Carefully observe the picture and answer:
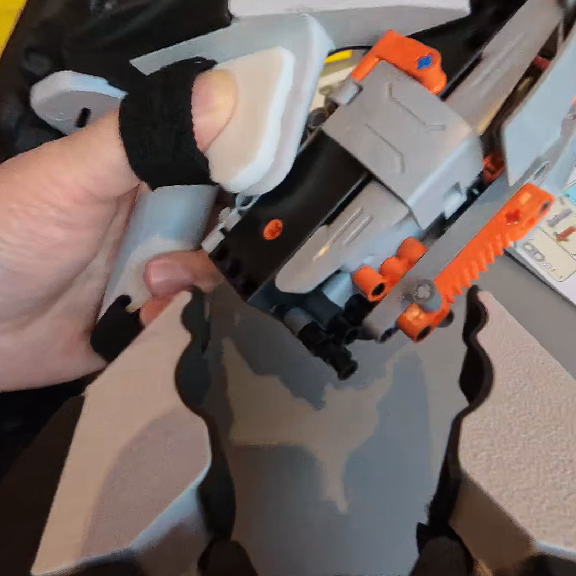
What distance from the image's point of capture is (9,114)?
0.18 m

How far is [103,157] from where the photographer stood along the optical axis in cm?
12.9

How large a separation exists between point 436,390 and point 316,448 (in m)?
0.07

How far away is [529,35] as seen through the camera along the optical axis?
0.10m

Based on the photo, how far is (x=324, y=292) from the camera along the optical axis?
12.2cm

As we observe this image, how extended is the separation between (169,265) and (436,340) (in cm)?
14.0

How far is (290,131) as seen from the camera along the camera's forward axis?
12.3 centimetres

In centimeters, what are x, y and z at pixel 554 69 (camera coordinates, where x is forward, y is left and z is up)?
(9.5, -6.2, 5.0)

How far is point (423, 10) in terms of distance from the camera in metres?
0.11

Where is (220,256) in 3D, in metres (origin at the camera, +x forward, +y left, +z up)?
(0.133, 0.019, 0.009)

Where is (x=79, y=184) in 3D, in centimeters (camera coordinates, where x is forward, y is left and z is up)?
(13.2, 5.8, 2.9)

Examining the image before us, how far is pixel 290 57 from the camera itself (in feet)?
0.41

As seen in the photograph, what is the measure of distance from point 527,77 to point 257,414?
162 millimetres

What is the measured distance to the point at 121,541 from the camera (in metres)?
0.06

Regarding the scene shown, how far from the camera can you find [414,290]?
0.11m
